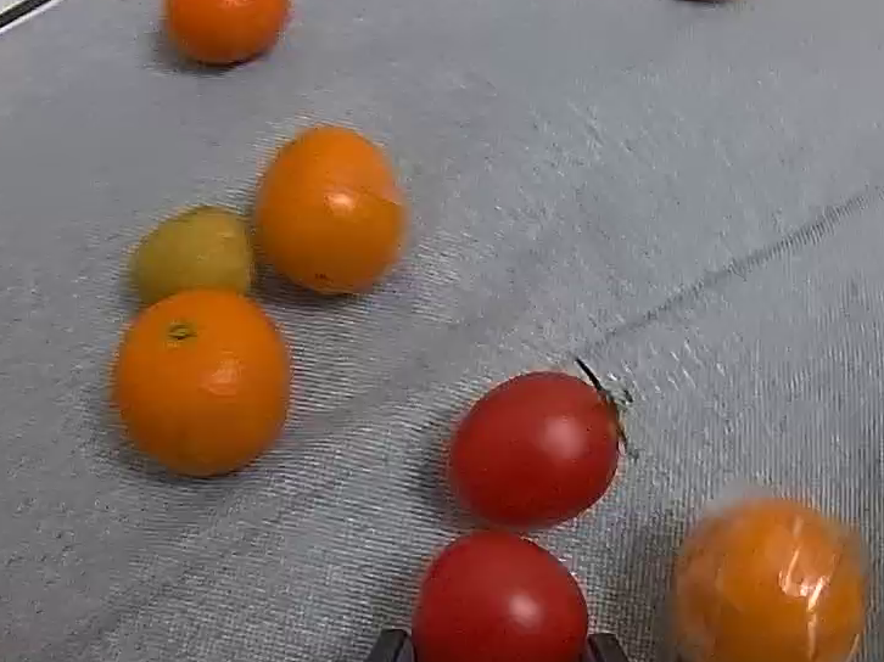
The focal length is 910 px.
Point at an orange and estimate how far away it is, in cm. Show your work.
Pixel: (200, 382)
Edge pixels: (200, 290), (200, 475)
Span in the image = 475 - 290 = 185 px
Physical span ≈ 3.8 cm
Distance from the camera = focal length × physical span / span in the image = 910 × 3.8 / 185 = 18.7 cm
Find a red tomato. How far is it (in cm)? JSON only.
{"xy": [498, 612], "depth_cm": 14.2}
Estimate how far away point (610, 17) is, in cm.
26.1
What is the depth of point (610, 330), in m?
0.208
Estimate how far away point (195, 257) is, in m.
0.188
